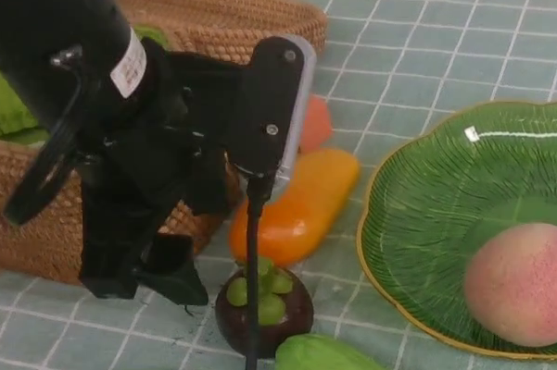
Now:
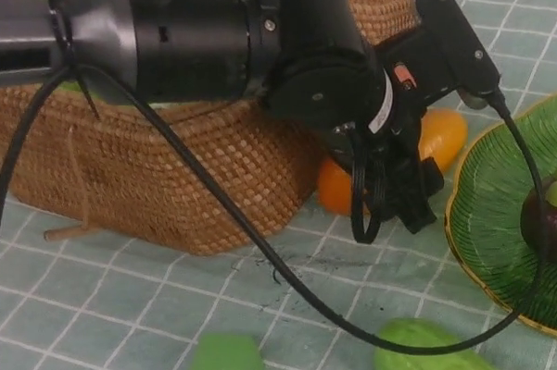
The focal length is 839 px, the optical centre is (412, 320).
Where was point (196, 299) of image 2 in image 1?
[104, 336]
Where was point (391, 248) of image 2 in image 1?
[305, 273]
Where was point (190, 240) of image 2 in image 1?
hidden
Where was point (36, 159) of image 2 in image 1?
out of view
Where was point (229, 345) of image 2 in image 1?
out of view
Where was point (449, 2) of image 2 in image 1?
moved
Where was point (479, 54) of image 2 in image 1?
moved
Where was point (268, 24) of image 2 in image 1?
moved
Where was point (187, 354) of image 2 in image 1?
out of view
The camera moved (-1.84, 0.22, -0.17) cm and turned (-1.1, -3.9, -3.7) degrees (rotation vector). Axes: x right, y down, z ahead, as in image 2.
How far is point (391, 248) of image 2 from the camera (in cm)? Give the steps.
Match in image 1: (305, 273)
Lens distortion: small
Without the rotation = (305, 273) rotated by (1.1, 3.9, 3.7) degrees = (366, 252)
Shift in x = 366 - 391 = -25 px
Pixels from centre = 366 - 412 = -46 px
Depth = (focal length * move right - pixels from centre * move ahead) / shift = (839 * (-1.84) - (-46) * (-0.17)) / (-25) = (-1543.76 - 7.82) / (-25) = -1551.58 / (-25) = 62.1 cm
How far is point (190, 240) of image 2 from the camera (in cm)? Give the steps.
Match in image 1: hidden, so can't triangulate
Depth by eye: about 61.7 cm
